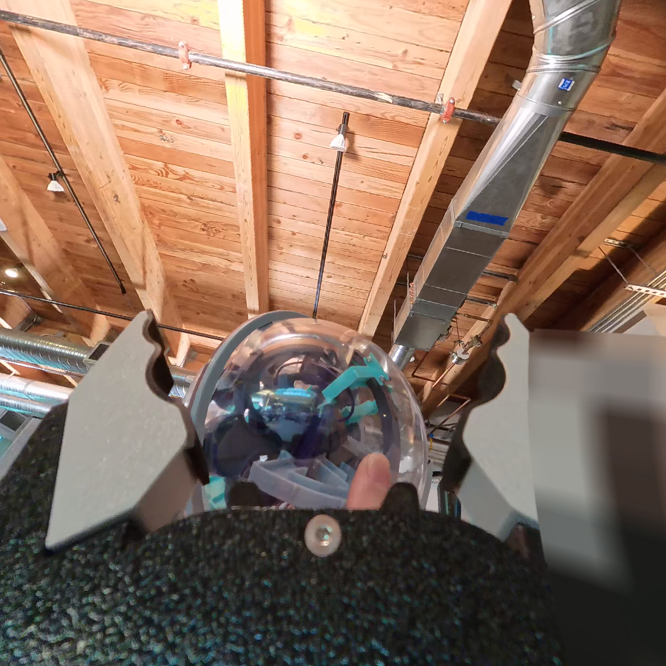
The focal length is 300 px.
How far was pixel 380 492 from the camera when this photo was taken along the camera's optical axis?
0.129m

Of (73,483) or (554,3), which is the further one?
(554,3)

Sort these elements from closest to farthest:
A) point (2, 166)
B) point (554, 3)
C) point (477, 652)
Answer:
point (477, 652), point (554, 3), point (2, 166)

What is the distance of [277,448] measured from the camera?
0.142 metres

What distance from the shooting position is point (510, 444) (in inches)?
2.80

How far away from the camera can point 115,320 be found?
4.417m

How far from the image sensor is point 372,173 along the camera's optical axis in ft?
7.625

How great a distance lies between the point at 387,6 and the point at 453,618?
2457 mm

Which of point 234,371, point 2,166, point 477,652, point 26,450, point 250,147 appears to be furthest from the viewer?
point 2,166

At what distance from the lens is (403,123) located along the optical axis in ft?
6.730

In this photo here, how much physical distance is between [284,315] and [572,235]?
109.37 inches

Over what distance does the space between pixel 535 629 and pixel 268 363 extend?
0.449ft

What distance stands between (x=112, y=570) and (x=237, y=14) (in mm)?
2219

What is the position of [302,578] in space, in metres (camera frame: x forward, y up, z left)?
(0.046, -0.037, 0.005)

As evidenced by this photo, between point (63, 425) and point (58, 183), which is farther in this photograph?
point (58, 183)

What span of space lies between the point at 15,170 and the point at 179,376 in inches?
101.10

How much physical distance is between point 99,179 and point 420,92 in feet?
8.049

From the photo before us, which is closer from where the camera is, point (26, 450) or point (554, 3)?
point (26, 450)

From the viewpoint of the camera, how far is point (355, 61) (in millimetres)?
1842

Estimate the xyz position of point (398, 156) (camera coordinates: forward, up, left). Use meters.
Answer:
(2.212, 1.301, -0.473)

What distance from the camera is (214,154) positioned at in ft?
7.789

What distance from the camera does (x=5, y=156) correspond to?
2644 mm

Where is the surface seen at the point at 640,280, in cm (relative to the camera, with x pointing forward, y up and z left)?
(240.8, 41.2, -238.4)
